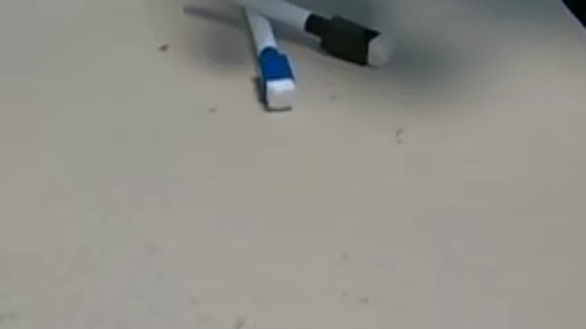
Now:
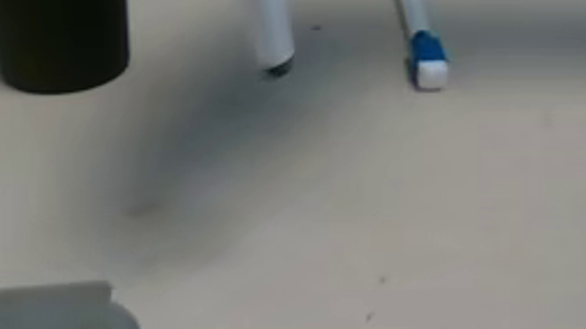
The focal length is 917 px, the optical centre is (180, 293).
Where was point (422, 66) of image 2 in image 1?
[271, 85]
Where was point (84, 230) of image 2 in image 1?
out of view
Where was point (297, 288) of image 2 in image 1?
out of view
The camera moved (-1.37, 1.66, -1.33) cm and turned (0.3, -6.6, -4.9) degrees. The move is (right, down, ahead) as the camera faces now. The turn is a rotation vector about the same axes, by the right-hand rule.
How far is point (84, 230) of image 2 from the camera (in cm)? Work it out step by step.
Same point in image 1: out of view, so can't triangulate
Estimated depth: about 30.3 cm
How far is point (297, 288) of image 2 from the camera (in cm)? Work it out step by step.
Same point in image 1: out of view, so can't triangulate
Estimated depth: about 26.9 cm
